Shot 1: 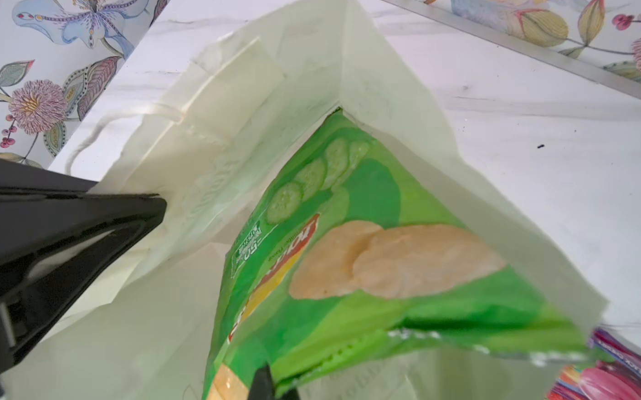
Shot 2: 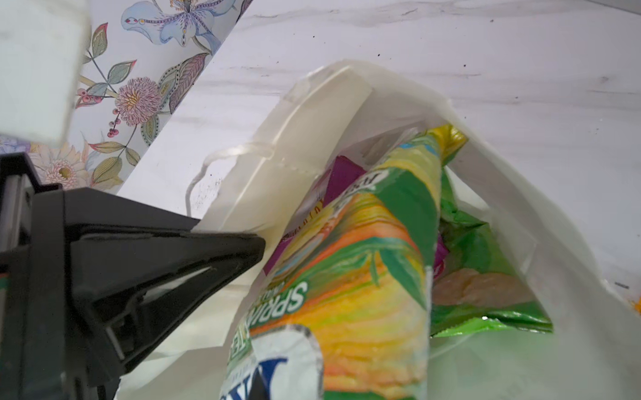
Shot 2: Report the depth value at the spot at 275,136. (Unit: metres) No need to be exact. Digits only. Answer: 0.12
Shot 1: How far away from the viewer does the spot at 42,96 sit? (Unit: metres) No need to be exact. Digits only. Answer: 0.45
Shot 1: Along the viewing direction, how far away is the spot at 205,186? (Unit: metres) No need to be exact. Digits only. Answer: 0.15
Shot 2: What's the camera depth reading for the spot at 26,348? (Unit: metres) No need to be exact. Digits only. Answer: 0.07
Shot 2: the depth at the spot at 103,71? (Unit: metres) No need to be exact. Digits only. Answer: 0.46
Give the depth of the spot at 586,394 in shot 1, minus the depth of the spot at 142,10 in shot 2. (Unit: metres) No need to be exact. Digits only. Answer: -0.13
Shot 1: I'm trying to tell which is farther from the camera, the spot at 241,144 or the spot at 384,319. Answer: spot at 241,144
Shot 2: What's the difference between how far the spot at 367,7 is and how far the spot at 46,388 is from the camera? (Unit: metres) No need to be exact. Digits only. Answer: 0.44
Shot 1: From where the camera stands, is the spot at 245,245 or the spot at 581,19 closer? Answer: spot at 245,245
